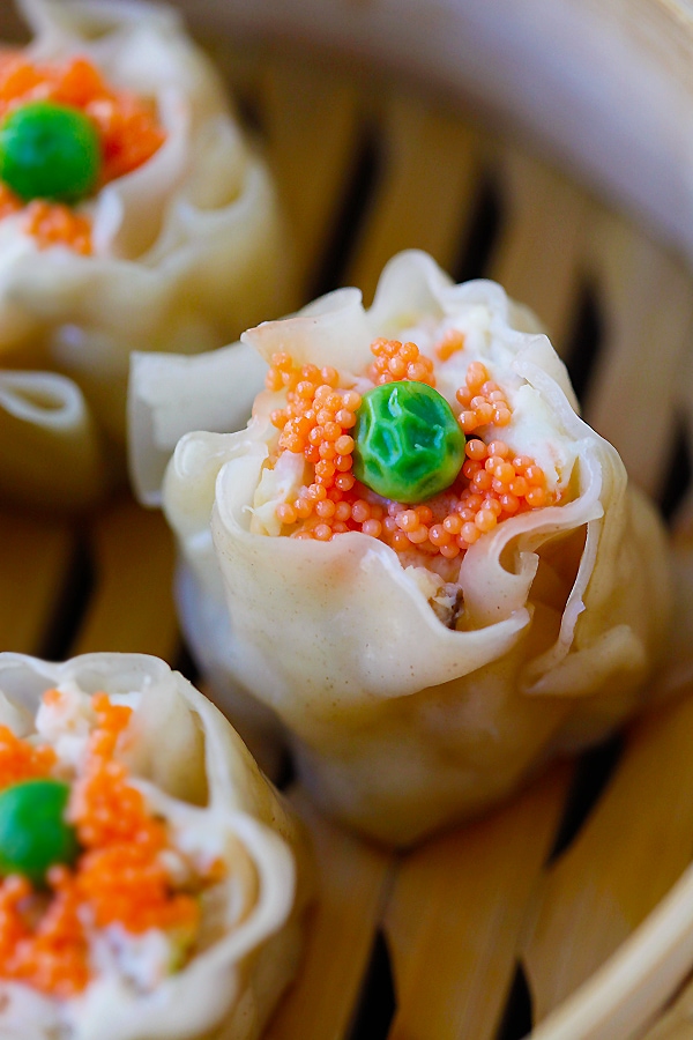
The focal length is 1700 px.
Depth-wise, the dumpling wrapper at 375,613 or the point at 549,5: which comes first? The dumpling wrapper at 375,613.
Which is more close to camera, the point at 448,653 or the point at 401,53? The point at 448,653.
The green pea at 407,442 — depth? 11 cm.
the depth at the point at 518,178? 16 cm.
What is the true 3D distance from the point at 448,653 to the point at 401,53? 7 cm.
